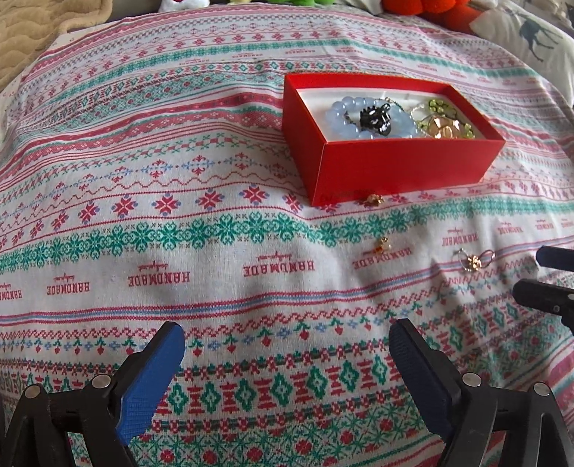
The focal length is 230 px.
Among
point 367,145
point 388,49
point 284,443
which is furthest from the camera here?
point 388,49

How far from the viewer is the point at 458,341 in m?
0.13

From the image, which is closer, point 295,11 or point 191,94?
point 191,94

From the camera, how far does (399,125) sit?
0.628 feet

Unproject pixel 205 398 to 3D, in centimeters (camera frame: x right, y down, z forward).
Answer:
(-4.1, 8.2, 11.4)

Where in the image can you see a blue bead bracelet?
[367, 120]

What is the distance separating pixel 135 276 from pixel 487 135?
0.996ft

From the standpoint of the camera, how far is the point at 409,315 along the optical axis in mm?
149

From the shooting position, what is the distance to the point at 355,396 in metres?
0.12

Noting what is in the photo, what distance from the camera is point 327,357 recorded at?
12.8 cm

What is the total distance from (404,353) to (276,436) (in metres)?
0.07

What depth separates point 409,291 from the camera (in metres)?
0.16

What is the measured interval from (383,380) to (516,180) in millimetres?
262

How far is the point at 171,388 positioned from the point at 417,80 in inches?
12.19

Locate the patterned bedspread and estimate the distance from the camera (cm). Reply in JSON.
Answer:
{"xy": [175, 223], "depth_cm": 15.6}

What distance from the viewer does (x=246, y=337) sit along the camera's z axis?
0.437 ft

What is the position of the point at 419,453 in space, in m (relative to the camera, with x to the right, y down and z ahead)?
(0.068, 0.111, 0.093)

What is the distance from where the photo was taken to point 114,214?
0.15 metres

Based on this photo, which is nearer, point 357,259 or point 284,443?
point 284,443
